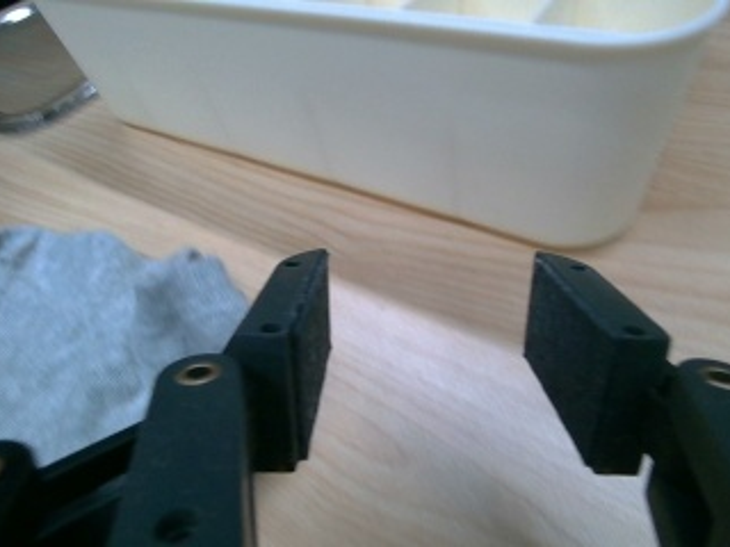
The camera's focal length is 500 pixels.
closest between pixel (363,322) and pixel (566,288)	pixel (566,288)
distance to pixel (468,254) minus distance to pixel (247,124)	-0.033 m
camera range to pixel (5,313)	0.178 m
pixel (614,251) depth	0.165 m
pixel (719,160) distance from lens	0.185 m
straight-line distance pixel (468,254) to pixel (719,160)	0.108 m
